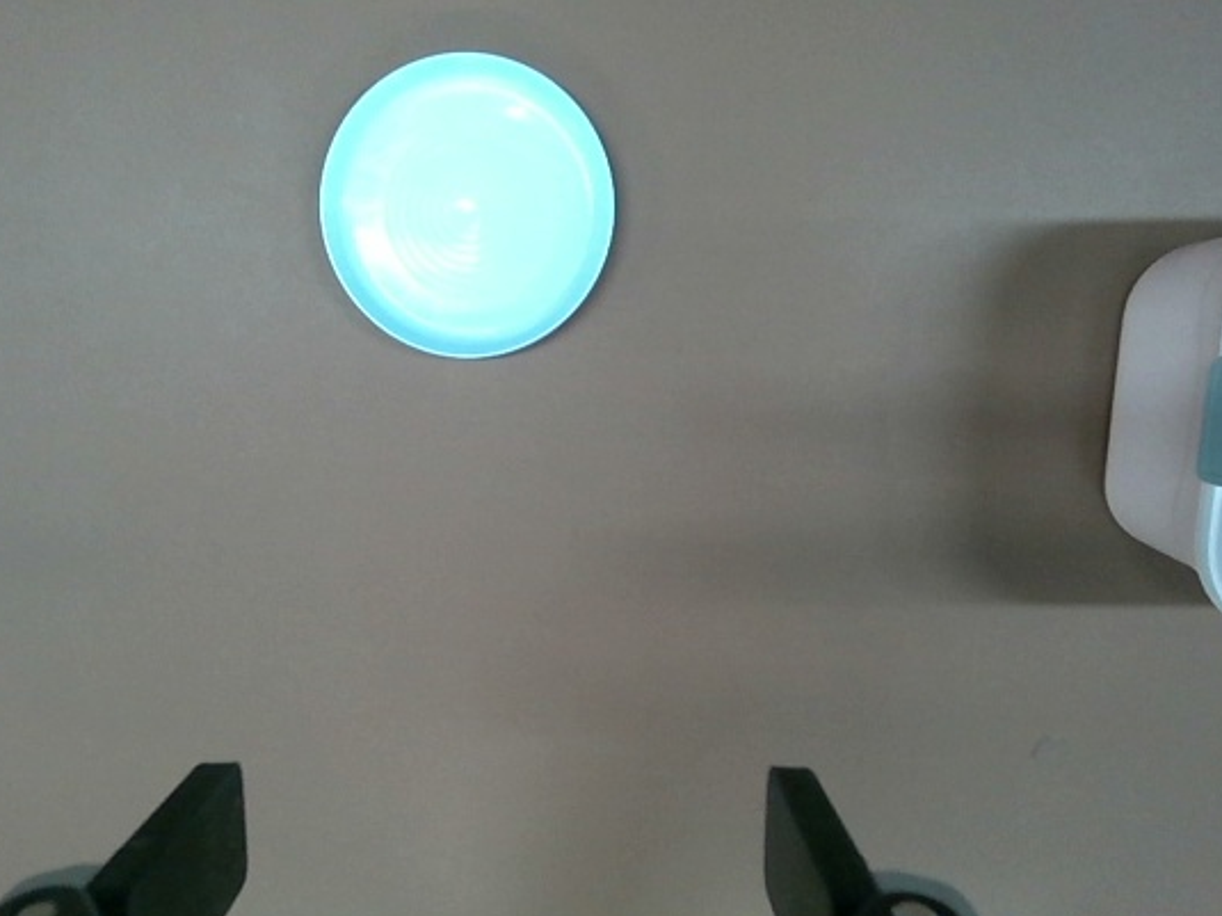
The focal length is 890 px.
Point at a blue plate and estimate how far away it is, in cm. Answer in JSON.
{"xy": [469, 181], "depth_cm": 56.5}
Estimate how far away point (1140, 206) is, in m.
0.566
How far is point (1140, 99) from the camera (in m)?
0.554
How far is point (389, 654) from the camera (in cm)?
62.8
